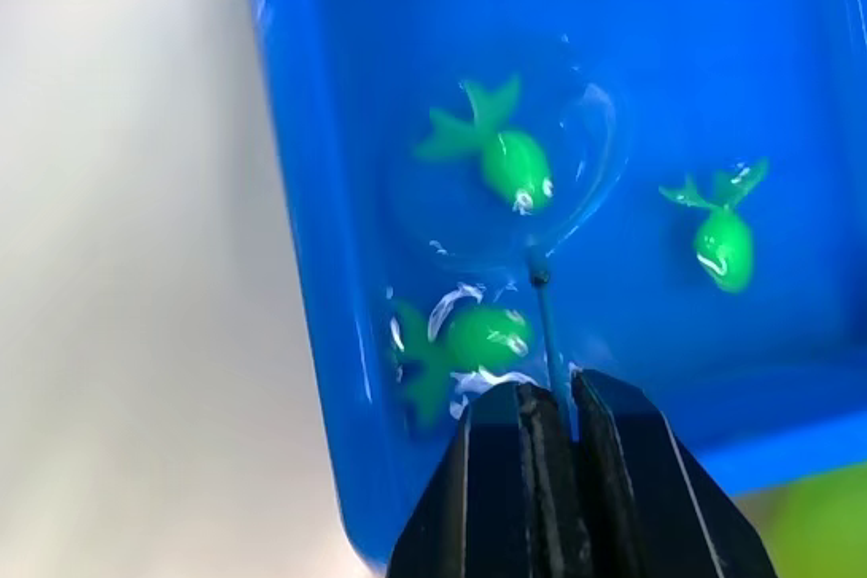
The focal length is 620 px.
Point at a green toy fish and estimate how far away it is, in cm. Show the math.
Pixel: (723, 242)
Endpoints: (714, 176), (738, 290)
Span in pixels = sqrt((738 - 714)^2 + (290 - 176)^2) = 116 px
Physical span: about 3.5 cm
Depth = focal length * physical span / span in pixels = 620 * 3.5 / 116 = 18.7 cm
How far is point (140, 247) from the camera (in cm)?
17.1
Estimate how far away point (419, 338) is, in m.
0.16
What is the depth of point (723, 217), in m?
0.19
